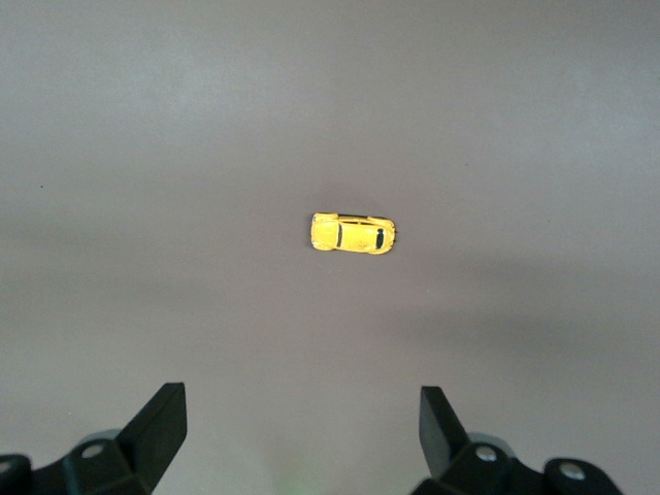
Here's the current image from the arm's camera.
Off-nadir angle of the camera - 14°
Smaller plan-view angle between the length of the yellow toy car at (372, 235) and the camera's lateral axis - 3°
